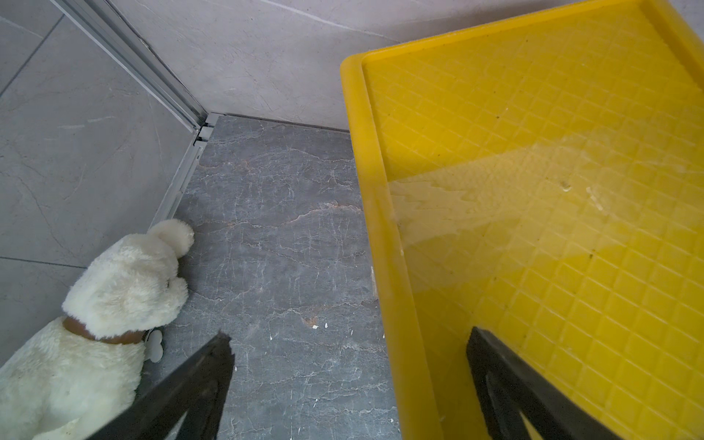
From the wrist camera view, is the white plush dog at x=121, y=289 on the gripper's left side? yes
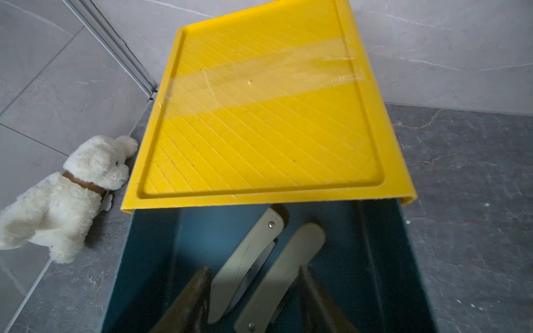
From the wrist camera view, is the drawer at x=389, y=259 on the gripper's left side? no
